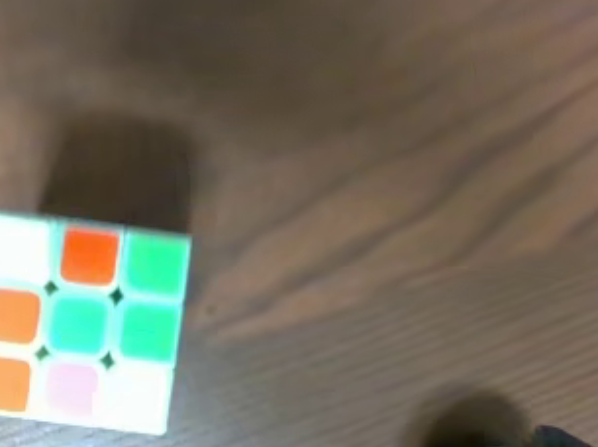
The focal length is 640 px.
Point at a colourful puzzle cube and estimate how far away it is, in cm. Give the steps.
Location: (85, 281)
Edge pixels: (66, 421), (91, 223)
Span in pixels = √((91 - 66)² + (421 - 223)²) = 200 px
Physical span ≈ 5.6 cm
Distance from the camera = focal length × physical span / span in pixels = 640 × 5.6 / 200 = 17.9 cm
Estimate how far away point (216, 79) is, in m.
0.236
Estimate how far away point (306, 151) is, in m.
0.239
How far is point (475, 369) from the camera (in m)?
0.244
